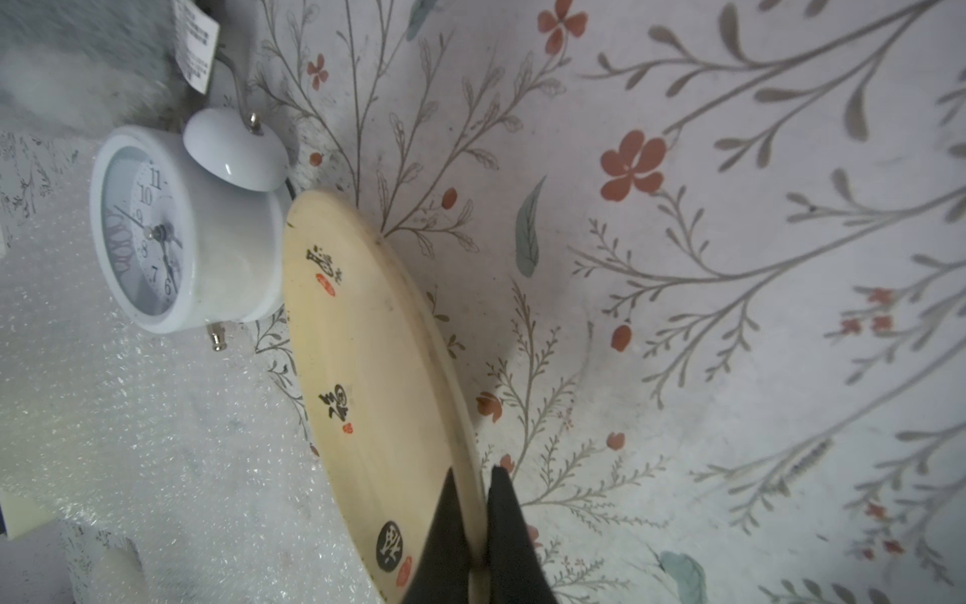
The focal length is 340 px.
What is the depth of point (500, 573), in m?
0.061
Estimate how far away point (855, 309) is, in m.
0.088
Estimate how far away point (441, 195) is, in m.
0.132
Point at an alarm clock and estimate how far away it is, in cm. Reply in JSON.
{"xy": [189, 196], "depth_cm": 12.7}
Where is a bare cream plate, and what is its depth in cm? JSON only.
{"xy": [367, 454], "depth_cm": 16.5}
